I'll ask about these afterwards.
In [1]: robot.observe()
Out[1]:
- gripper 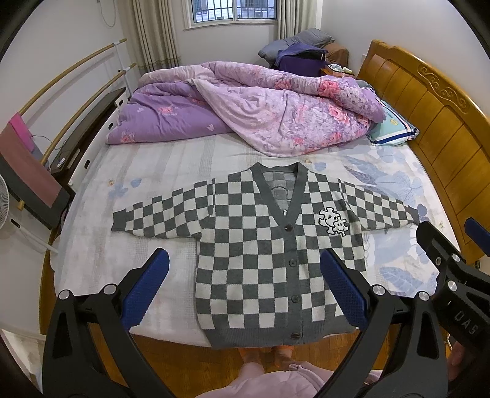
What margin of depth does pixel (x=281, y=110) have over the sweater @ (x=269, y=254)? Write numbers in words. eleven inches
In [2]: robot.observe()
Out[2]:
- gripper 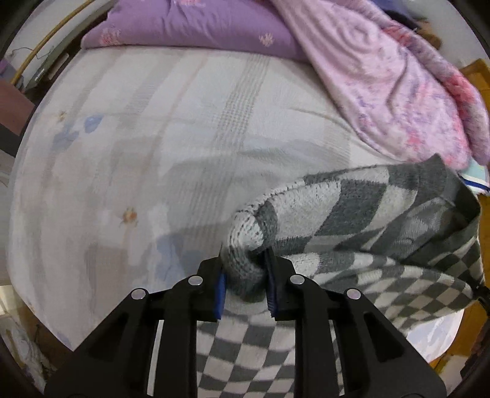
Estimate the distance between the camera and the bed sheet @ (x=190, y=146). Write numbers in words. thirteen inches
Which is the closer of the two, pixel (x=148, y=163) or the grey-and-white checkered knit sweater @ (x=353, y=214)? the grey-and-white checkered knit sweater @ (x=353, y=214)
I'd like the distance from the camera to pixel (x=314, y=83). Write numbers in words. fifteen inches
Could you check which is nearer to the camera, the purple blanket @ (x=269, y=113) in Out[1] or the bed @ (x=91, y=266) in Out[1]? the bed
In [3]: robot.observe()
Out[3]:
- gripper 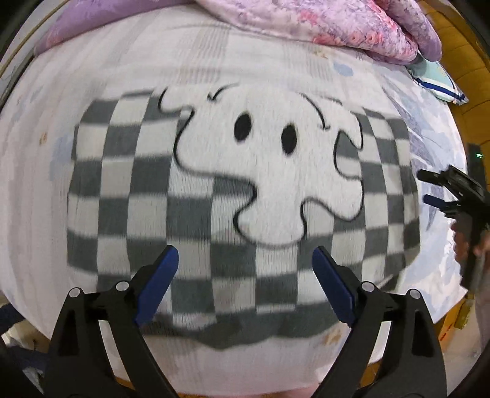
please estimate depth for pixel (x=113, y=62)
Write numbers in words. ten inches
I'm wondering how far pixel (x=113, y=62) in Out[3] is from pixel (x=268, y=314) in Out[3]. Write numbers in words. twenty-two inches
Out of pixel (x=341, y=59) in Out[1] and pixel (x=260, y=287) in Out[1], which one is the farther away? pixel (x=341, y=59) in Out[1]
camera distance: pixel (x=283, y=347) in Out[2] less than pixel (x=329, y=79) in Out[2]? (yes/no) yes
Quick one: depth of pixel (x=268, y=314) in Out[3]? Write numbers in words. eight inches
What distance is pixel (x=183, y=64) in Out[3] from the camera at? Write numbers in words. ten inches
